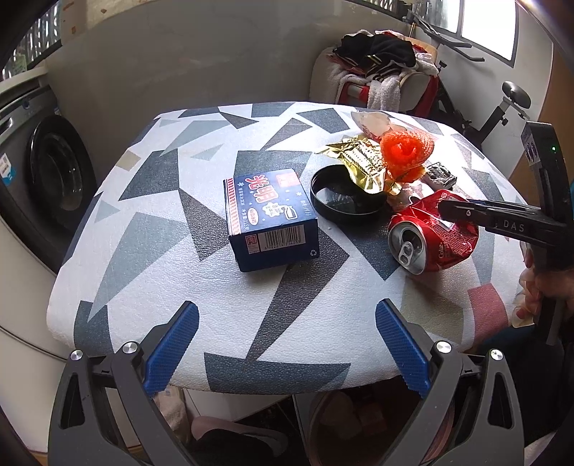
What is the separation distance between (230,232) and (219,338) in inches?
3.57

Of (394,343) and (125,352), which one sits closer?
(125,352)

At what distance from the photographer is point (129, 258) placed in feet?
0.688

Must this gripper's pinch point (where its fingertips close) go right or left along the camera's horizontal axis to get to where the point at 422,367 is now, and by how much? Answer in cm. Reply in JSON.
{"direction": "right", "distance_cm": 5.2}

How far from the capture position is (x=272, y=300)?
0.187 meters

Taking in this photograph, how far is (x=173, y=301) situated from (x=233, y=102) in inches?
44.00

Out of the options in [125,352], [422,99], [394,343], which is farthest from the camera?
[422,99]

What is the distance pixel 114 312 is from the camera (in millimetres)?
169

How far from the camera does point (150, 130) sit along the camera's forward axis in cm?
41.1

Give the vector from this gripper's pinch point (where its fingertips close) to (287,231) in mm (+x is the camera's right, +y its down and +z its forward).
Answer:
(3, -40, 59)

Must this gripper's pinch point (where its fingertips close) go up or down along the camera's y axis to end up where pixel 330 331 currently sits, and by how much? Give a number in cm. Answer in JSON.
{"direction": "down", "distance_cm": 4.3}

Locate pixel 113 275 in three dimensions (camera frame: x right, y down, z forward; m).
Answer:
(-0.197, 0.043, 0.195)

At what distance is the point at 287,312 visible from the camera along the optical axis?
18.1 cm

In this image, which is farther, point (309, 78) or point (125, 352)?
point (309, 78)

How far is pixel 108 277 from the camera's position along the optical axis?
0.633 ft

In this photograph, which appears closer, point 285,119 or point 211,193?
point 211,193

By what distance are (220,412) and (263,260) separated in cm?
58.0

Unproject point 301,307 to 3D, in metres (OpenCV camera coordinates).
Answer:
(0.014, 0.059, 0.184)

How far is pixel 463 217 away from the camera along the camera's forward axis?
6.55 inches

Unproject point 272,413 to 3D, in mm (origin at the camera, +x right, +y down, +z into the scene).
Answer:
(-37, 497, 479)

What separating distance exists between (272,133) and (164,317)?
1.138 feet

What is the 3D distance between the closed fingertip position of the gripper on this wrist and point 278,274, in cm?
7.3

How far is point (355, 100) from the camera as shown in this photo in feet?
2.974

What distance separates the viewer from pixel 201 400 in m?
0.487

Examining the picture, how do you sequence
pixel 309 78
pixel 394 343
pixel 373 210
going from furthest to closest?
pixel 309 78, pixel 373 210, pixel 394 343

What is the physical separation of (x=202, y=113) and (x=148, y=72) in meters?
0.596

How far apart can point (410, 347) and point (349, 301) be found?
0.114 metres
